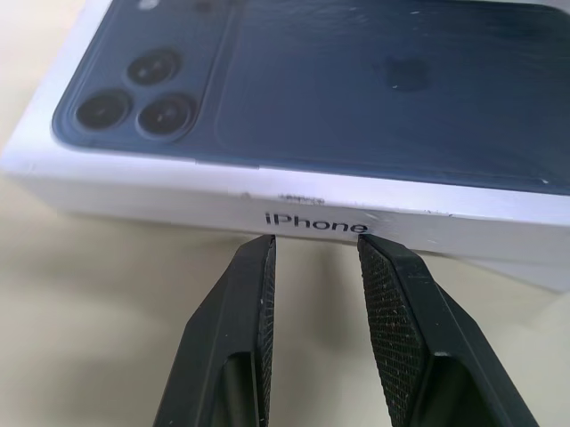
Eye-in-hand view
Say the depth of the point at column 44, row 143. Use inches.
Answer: 4.1 in.
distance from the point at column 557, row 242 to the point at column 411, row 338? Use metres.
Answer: They're about 0.062 m apart.
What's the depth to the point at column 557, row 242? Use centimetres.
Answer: Around 9.4 cm.
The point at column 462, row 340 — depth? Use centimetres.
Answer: Approximately 6.1 cm.
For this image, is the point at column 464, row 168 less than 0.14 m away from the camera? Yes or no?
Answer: yes
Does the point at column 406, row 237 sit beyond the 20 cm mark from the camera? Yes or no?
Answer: no
